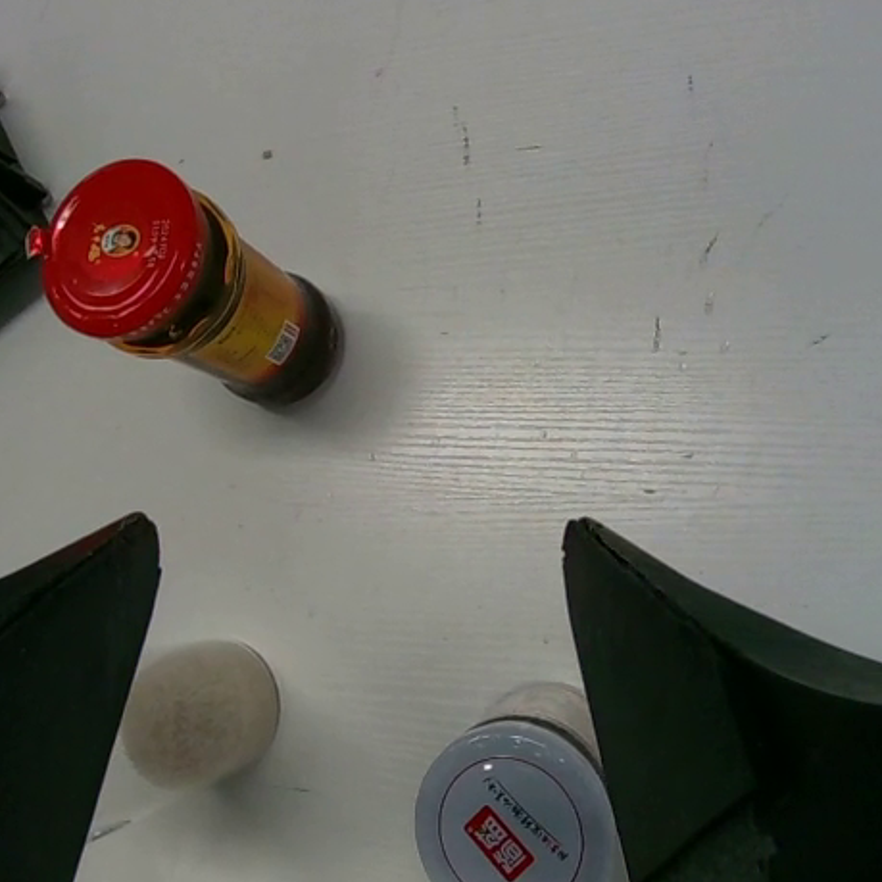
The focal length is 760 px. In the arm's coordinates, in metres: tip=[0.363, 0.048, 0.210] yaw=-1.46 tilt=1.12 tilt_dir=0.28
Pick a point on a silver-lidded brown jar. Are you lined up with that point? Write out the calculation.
Silver-lidded brown jar: at (525, 821)
Where the gripper would land, going straight down: (528, 569)
Error right in the picture ~ 0.012 m
Error up in the picture ~ -0.079 m
Picture right, in the arm's axes = (cos(yaw), sin(yaw)) = (cos(-1.46), sin(-1.46)) = (0.111, -0.994)
Picture up, in the arm's axes = (-sin(yaw), cos(yaw)) = (0.994, 0.111)
Move = error right * picture right + error up * picture up = 0.012 * (0.111, -0.994) + (-0.079) * (0.994, 0.111) = (-0.077, -0.021) m
Goal = tip + move = (0.363, 0.048) + (-0.077, -0.021) = (0.286, 0.027) m
Distance to move = sqrt((-0.077)**2 + (-0.021)**2) = 0.080 m
Lined up (within 0.02 m)? 0.080 >= 0.02, so no
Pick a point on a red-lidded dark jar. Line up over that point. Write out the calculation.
Red-lidded dark jar: at (181, 283)
Where the gripper would land, going straight down: (528, 569)
Error right in the picture ~ -0.093 m
Error up in the picture ~ 0.091 m
Picture right, in the arm's axes = (cos(yaw), sin(yaw)) = (cos(-1.46), sin(-1.46)) = (0.111, -0.994)
Picture up, in the arm's axes = (-sin(yaw), cos(yaw)) = (0.994, 0.111)
Move = error right * picture right + error up * picture up = -0.093 * (0.111, -0.994) + 0.091 * (0.994, 0.111) = (0.080, 0.103) m
Goal = tip + move = (0.363, 0.048) + (0.080, 0.103) = (0.443, 0.151) m
Distance to move = sqrt(0.080**2 + 0.103**2) = 0.130 m
Lined up before moving (within 0.02 m)? 0.130 >= 0.02, so no
